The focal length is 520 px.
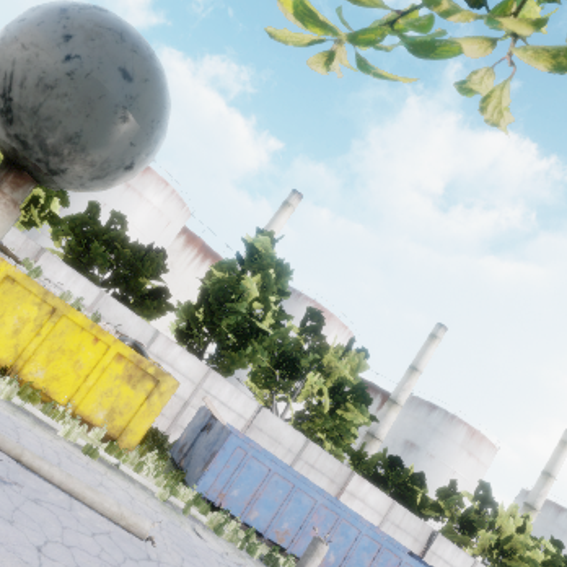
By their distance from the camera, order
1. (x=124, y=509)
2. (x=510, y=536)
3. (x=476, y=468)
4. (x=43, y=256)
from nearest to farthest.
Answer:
(x=124, y=509) → (x=43, y=256) → (x=510, y=536) → (x=476, y=468)

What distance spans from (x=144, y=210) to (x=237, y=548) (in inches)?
1661

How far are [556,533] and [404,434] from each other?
85.8ft

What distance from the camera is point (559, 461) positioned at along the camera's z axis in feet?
230

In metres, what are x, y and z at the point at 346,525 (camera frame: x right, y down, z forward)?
(2.03, 8.08, 17.49)

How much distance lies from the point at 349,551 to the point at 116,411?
9.17 metres

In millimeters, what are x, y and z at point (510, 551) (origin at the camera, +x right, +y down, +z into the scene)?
(12508, 14914, 29796)

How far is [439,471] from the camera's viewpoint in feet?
207

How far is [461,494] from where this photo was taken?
32.5 m

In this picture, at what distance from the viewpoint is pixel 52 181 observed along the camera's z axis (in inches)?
34.1

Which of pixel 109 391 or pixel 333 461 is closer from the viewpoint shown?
pixel 109 391

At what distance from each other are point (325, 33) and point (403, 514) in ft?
93.1

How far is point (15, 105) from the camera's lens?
2.55ft

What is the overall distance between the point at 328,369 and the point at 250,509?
14.2 meters

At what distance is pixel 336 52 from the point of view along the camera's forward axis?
147 centimetres

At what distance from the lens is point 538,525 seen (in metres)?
73.4

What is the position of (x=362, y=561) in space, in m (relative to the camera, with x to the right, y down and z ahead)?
(2.60, 9.36, 17.67)

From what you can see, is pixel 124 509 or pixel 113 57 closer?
pixel 113 57

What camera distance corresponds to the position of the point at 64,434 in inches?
490

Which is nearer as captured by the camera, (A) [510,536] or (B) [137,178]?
(A) [510,536]

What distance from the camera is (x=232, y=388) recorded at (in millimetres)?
23405

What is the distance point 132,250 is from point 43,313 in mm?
13529

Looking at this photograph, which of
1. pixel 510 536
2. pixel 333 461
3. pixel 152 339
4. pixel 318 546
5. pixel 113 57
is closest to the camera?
pixel 113 57
